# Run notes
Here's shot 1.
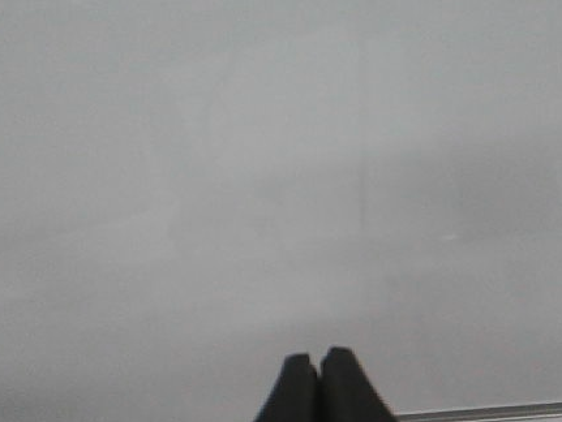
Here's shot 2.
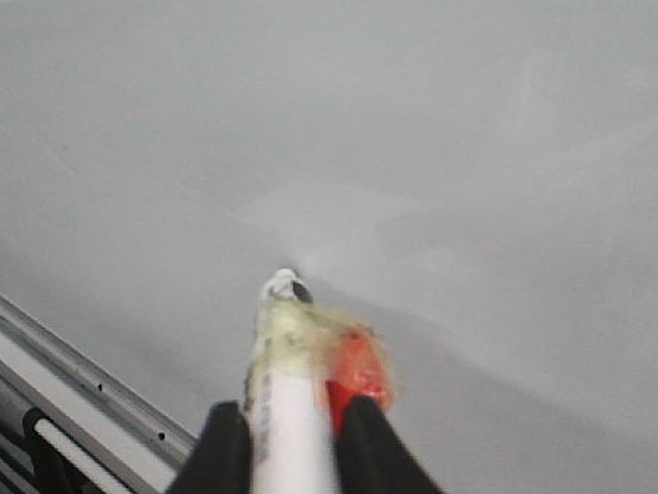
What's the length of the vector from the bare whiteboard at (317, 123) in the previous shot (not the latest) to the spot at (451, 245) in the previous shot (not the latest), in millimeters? 69 mm.
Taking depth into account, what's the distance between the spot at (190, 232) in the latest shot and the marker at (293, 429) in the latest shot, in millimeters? 167 mm.
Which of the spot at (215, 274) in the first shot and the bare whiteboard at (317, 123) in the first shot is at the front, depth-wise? The bare whiteboard at (317, 123) in the first shot.
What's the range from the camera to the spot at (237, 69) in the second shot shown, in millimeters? 205 mm.
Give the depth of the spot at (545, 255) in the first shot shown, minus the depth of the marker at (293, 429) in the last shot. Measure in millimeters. 133 mm.
